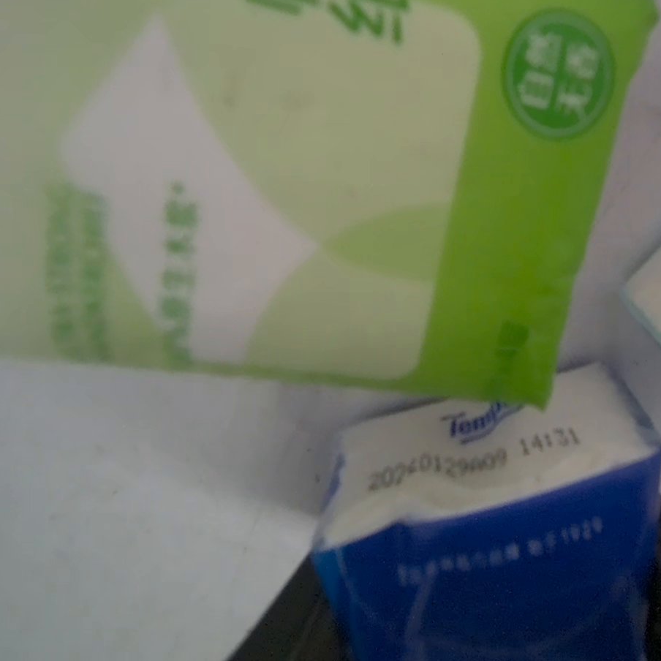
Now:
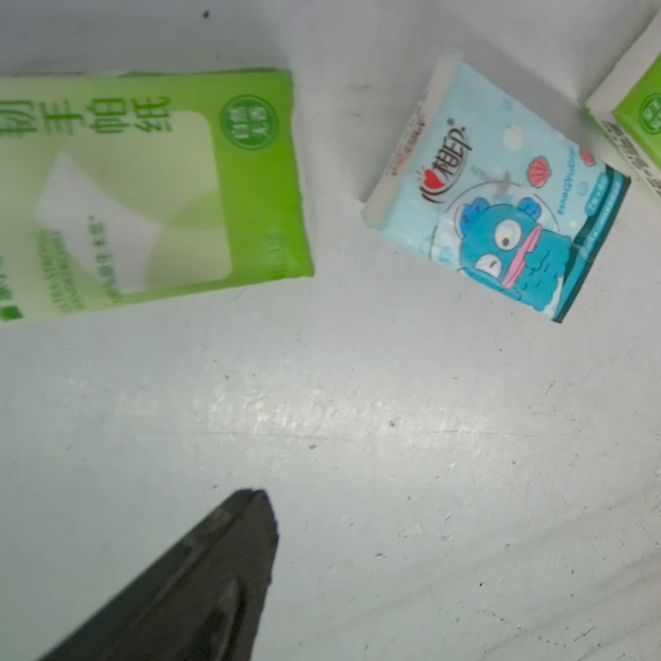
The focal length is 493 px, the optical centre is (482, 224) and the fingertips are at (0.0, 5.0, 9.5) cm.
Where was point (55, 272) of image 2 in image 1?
[71, 282]
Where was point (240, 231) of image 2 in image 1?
[458, 299]
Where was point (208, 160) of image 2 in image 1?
[451, 133]
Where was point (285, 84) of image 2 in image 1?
[645, 16]
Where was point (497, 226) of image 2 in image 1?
out of view
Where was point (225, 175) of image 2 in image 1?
[474, 176]
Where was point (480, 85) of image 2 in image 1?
out of view
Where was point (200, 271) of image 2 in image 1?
[356, 356]
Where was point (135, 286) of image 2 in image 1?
[224, 351]
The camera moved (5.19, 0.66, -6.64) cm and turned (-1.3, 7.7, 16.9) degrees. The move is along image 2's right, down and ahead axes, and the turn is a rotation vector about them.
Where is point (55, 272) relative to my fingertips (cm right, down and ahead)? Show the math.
Match in image 1: (71, 282)
Lens distortion: small
Corrected for the turn = (71, 282) rotated by (1.3, -7.7, -16.9) degrees = (-13, 420)
Shift in y = 420 - 272 = 148 px
Pixels from centre = 420 - 224 = 196 px
Depth = (focal length · move down - pixels from centre · move ahead) / shift = (493 · 0.66 - 196 · (-6.64)) / 148 = (325.38 - (-1301.44)) / 148 = 1626.82 / 148 = 11.0 cm
Right of the camera = (x - centre x) · depth / focal length = (55 - 482) · 11.0 / 493 = -9.5 cm
Down from the camera = (y - centre y) · depth / focal length = (272 - 224) · 11.0 / 493 = 1.1 cm
Offset = (right, down, depth) - fingertips = (-9.5, 1.1, 11.0) - (0.0, 5.0, 9.5) = (-9.5, -3.9, 1.5) cm
Between the fingers? no
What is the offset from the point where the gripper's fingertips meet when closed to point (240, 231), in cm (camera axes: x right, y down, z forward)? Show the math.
Match in image 1: (458, 299)
Lens distortion: small
Corrected for the turn = (458, 299) rotated by (1.3, -7.7, -16.9) degrees = (414, 302)
Shift in x = 414 - 240 = 174 px
Pixels from centre = 414 - 482 = -68 px
Depth = (focal length · move right - pixels from centre · move ahead) / shift = (493 · 5.19 - (-68) · (-6.64)) / 174 = (2558.67 - 451.52) / 174 = 2107.15 / 174 = 12.1 cm
Right of the camera = (x - centre x) · depth / focal length = (240 - 482) · 12.1 / 493 = -5.9 cm
Down from the camera = (y - centre y) · depth / focal length = (231 - 224) · 12.1 / 493 = 0.2 cm
Offset = (right, down, depth) - fingertips = (-5.9, 0.2, 12.1) - (0.0, 5.0, 9.5) = (-5.9, -4.8, 2.6) cm
Between the fingers? no
